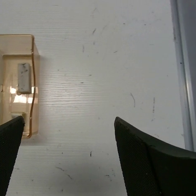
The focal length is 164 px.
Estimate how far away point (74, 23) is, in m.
0.328
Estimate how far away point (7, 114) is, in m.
0.299
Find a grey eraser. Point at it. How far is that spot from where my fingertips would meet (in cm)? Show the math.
Where the fingertips would meet: at (68, 120), depth ≈ 14.9 cm
Grey eraser: at (24, 78), depth ≈ 29.5 cm
Ahead = object depth − fingertip depth = 29.5 − 14.9 = 14.6 cm
Right of the fingertips ≈ -8.6 cm
Down from the fingertips ≈ -6.1 cm
Total distance = √(ahead² + right² + down²) = √(14.6² + (-8.6)² + (-6.1)²) = 18.0 cm
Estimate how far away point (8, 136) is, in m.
0.117
